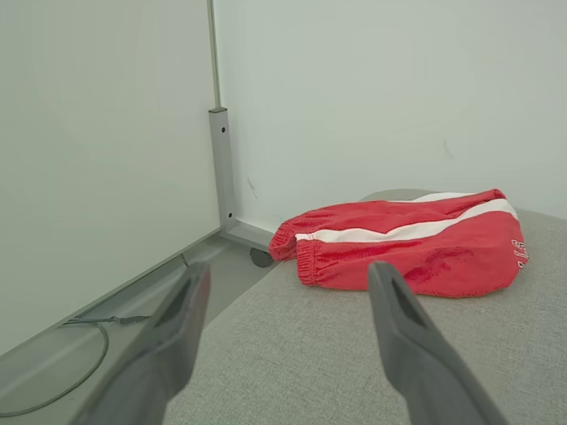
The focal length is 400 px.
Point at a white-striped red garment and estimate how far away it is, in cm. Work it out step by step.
Location: (446, 237)
Opposite edges: (272, 255), (523, 240)
Size in pixels = √((523 - 272)² + (255 - 240)²) = 251 px
True size ≈ 24.6 cm
Depth = focal length × true size / size in pixels = 400 × 24.6 / 251 = 39.2 cm
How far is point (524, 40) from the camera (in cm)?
56.7
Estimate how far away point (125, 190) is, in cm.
76.6
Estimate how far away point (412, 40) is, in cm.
65.3
